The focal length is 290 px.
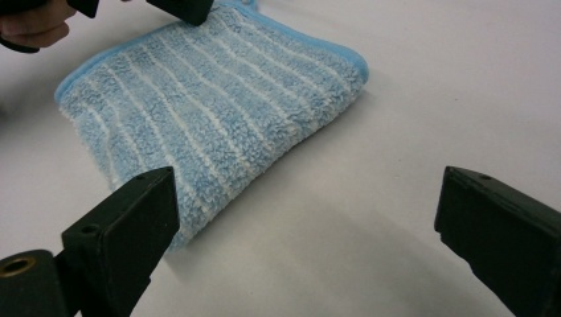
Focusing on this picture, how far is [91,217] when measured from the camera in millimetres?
64

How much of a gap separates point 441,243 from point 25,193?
23.7 centimetres

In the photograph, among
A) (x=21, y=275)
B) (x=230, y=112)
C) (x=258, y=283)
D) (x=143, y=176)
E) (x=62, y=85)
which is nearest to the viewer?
(x=21, y=275)

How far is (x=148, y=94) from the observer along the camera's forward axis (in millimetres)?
173

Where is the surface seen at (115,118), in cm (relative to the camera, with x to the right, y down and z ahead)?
(-9.5, -2.4, 16.6)

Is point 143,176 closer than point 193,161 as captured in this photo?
Yes

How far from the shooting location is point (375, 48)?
0.626 feet

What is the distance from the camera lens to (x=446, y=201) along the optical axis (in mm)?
87

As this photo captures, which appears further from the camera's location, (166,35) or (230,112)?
(166,35)

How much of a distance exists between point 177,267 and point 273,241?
0.047 m

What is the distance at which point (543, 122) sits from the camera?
0.139m

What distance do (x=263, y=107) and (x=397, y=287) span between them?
0.100 meters

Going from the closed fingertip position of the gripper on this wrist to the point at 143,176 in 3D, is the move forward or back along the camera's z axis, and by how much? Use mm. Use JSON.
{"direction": "back", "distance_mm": 28}

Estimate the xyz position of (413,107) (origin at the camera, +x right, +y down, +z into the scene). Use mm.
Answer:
(75, -29, 159)

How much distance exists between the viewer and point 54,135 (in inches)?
8.13

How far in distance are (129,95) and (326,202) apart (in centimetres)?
13.5

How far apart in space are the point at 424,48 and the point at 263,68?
104 mm

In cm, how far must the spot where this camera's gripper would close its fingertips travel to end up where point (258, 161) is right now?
3.2

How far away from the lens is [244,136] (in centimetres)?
13.8

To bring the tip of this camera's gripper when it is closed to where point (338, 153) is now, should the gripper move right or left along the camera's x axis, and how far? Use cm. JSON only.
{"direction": "right", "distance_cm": 2.2}

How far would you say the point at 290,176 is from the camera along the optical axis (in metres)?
0.150

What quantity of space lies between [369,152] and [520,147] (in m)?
0.069

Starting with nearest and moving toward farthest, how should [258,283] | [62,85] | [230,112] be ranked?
[258,283] < [230,112] < [62,85]

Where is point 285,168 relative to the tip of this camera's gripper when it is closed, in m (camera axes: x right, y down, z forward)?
(-0.006, -0.003, 0.041)

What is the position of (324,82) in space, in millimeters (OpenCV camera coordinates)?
(24, -40, 151)

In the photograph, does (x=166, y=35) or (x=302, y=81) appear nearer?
(x=302, y=81)

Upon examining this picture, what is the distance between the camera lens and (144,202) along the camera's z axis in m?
0.072
